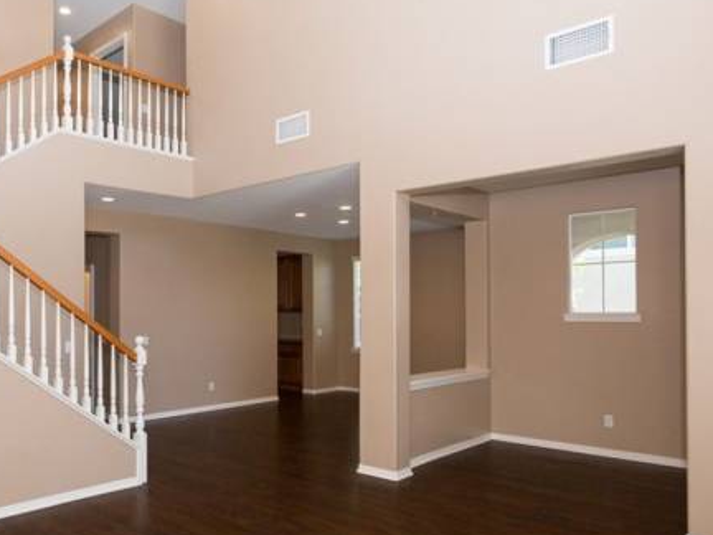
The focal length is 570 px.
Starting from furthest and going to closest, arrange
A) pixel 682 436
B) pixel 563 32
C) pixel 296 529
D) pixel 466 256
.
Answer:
pixel 466 256 > pixel 682 436 > pixel 563 32 > pixel 296 529

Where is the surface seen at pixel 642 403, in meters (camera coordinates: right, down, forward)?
(2.55, 1.28, 5.85)

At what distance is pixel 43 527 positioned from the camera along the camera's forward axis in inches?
129

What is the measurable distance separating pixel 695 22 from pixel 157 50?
245 inches

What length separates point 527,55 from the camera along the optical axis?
14.3 ft

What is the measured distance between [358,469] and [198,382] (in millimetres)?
3485

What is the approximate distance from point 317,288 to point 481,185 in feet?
14.3

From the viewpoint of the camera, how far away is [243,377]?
833cm

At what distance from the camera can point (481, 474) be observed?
511 centimetres

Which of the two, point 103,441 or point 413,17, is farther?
point 413,17

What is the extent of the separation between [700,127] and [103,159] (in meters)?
4.66

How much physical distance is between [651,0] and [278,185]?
3.20 metres

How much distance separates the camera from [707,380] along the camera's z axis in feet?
12.2

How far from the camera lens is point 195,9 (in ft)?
21.2

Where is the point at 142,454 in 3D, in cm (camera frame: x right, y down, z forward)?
(-173, 152, 433)

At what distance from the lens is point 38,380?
12.0ft

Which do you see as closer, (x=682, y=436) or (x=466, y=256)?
(x=682, y=436)

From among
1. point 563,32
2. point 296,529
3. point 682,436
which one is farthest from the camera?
point 682,436

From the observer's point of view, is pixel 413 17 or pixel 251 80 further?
pixel 251 80

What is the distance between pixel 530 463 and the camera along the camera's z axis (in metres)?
5.59

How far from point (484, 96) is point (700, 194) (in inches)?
58.7

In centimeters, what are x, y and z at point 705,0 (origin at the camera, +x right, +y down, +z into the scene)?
(189, -148, 382)

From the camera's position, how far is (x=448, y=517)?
3.97 meters
